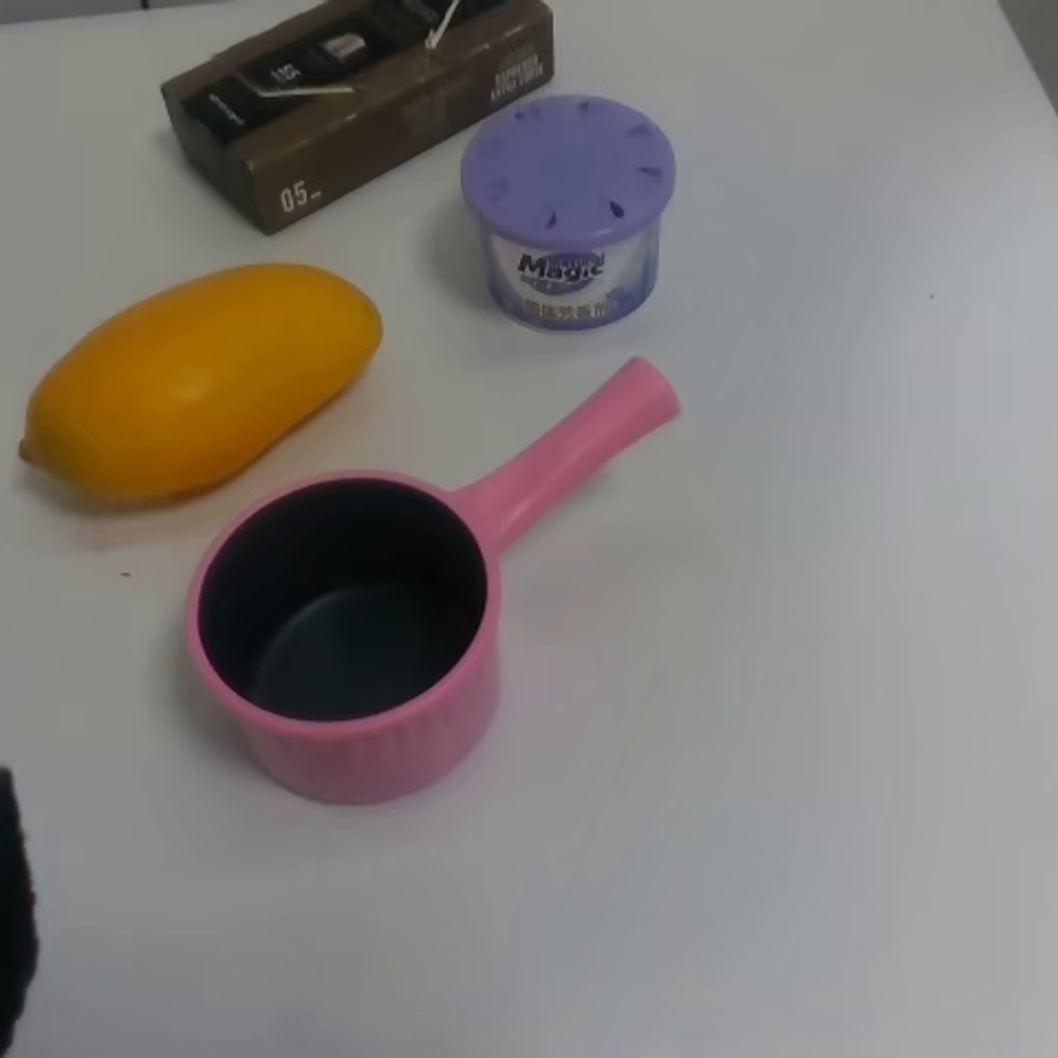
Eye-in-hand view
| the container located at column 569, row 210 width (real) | 0.066 meters |
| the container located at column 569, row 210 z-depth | 0.455 meters |
